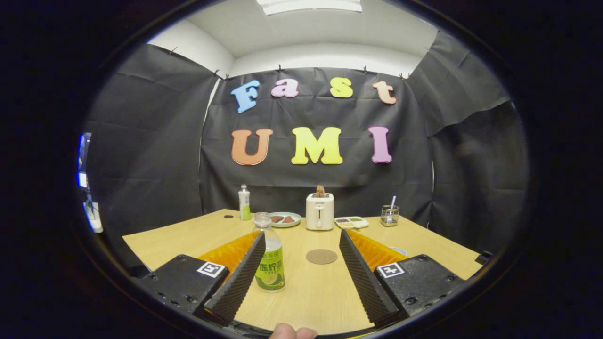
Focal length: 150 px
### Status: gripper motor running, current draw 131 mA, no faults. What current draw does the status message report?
The reported current draw is 131 mA.

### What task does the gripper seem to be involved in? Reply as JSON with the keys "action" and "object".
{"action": "handling or moving", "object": "bottle with a green label"}

### I'm trying to tell which is farther from the camera, the surface at (393, 141) or the surface at (211, 246).
the surface at (393, 141)

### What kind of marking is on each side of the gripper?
Each side has a square black-and-white tag on it.

### Is the surface at (354, 172) farther from the camera than the bottle at (269, 256), or is it the other way around?
the surface at (354, 172)

### does the round brown coaster at (321, 256) sit closer to the lens than the toaster at (320, 211) does
Reply YES or NO.
YES

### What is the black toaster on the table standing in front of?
The toaster is white; a black curtain.

